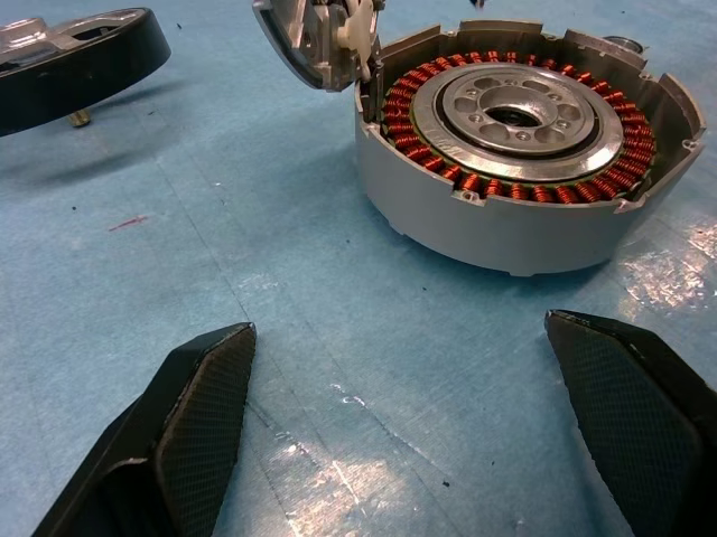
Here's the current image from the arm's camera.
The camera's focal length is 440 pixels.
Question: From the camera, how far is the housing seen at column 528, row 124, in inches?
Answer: 5.0 in from the camera.

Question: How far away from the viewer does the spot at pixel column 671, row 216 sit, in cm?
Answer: Approximately 13.8 cm.

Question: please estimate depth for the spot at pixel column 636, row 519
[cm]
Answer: It's roughly 7.1 cm from the lens.

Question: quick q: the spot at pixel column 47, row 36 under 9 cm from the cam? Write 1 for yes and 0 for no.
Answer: 0

